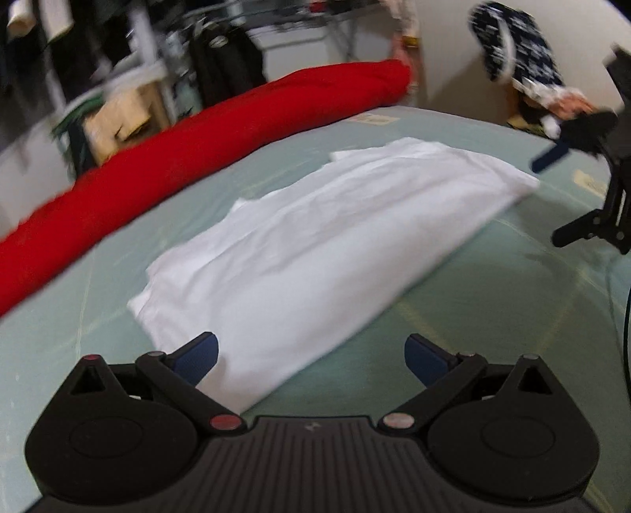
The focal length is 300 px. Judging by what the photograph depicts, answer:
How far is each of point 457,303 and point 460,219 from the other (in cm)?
11.2

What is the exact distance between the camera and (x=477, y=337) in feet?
0.563

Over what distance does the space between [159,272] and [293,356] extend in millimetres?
195

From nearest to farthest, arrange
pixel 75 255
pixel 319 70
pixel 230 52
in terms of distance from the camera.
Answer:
pixel 75 255 → pixel 319 70 → pixel 230 52

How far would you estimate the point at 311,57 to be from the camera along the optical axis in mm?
2234

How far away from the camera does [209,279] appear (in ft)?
0.912

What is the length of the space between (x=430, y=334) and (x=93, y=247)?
604 millimetres

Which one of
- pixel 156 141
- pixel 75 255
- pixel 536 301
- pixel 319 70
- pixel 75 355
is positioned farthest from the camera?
pixel 319 70

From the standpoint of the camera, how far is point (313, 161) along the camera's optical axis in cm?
47.1

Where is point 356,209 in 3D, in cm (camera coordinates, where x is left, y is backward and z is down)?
(-4.7, -31.6, -6.3)

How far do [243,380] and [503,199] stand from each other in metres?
0.324

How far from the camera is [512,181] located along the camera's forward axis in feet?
1.024

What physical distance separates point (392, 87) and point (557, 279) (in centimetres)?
80.8

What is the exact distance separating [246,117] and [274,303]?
586 millimetres

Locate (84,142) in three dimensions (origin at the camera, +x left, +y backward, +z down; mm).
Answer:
(1311, -1188, -713)

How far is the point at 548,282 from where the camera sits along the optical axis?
7.33 inches

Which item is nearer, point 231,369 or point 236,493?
point 236,493

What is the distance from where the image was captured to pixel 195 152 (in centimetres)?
59.4

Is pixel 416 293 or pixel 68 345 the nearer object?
pixel 416 293

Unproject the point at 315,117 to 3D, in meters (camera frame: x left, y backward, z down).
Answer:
(-0.005, -0.705, -0.391)

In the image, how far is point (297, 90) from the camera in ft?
2.340

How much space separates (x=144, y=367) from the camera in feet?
0.270

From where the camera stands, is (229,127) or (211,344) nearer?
(211,344)
